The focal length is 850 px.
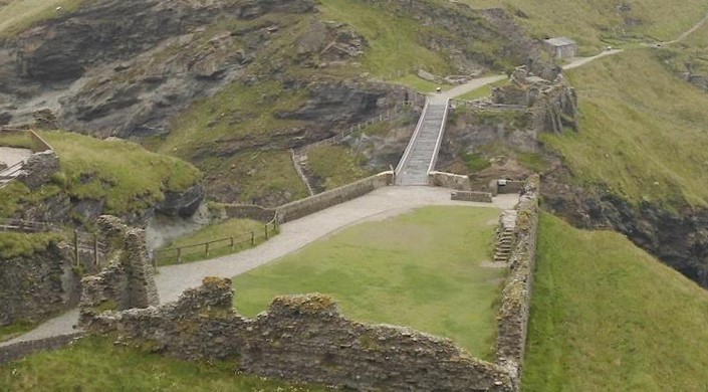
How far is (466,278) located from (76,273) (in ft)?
51.0

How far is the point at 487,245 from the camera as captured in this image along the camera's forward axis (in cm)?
4122

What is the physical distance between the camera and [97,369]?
25078 millimetres

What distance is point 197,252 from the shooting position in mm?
39750

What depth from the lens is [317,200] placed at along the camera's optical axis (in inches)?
2000

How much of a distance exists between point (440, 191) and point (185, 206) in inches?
761

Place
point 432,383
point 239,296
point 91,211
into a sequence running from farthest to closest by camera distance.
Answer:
point 91,211 > point 239,296 > point 432,383

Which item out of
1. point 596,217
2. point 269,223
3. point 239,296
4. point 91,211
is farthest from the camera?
point 596,217

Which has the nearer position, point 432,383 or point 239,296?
point 432,383

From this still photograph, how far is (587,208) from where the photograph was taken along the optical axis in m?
73.6

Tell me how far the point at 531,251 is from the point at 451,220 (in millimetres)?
8520

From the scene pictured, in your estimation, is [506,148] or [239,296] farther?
[506,148]

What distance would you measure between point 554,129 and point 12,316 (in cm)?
6019

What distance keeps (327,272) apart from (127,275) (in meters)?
9.54

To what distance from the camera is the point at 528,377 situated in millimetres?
29500

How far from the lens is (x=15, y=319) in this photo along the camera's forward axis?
28688 mm

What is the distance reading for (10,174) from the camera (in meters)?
35.8

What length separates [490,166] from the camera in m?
75.6

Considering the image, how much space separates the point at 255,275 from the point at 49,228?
8324 millimetres

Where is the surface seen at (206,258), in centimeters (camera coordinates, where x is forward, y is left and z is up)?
(3916, 676, -288)

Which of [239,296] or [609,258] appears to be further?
[609,258]

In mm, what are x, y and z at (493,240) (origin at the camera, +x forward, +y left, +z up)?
(41719, -6812, -2181)

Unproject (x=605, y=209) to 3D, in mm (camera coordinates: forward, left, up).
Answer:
(74438, -21862, -1181)
